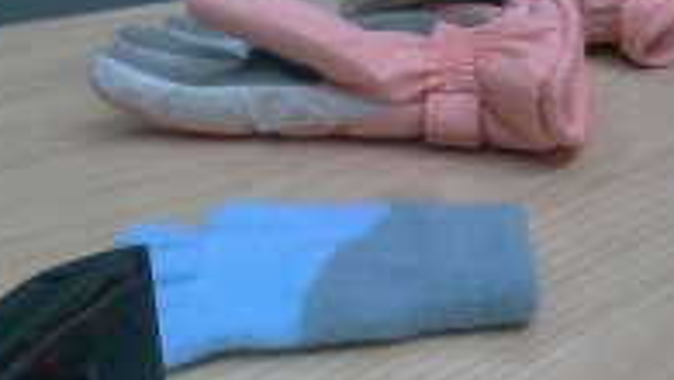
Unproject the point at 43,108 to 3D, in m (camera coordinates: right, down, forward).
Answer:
(-0.132, -0.036, 0.374)

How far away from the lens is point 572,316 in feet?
0.69

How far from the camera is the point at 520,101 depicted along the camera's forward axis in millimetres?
281

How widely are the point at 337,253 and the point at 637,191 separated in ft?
0.41

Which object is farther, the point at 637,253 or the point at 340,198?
the point at 340,198

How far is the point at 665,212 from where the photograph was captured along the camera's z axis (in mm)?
260

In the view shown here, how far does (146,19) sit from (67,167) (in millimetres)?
220

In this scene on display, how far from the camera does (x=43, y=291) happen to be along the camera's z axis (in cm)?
8.3

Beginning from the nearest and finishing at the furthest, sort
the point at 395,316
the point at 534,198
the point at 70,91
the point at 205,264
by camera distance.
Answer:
1. the point at 395,316
2. the point at 205,264
3. the point at 534,198
4. the point at 70,91

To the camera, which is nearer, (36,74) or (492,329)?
(492,329)

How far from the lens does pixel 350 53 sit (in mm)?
302

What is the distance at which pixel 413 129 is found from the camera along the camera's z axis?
0.31 m

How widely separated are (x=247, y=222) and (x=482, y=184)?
9.0 centimetres

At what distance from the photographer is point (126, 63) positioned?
0.33 meters

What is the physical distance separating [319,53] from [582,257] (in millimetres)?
132

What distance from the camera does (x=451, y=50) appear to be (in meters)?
0.31

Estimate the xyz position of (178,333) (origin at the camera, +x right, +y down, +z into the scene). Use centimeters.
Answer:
(-4.1, 3.9, 20.6)

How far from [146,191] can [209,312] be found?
9.4 cm

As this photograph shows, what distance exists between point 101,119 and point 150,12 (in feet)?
0.61

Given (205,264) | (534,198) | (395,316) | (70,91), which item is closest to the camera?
(395,316)

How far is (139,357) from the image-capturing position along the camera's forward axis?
8.9cm

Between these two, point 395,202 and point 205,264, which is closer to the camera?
point 205,264

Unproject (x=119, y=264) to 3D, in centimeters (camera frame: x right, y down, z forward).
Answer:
(-2.4, 0.9, 9.0)
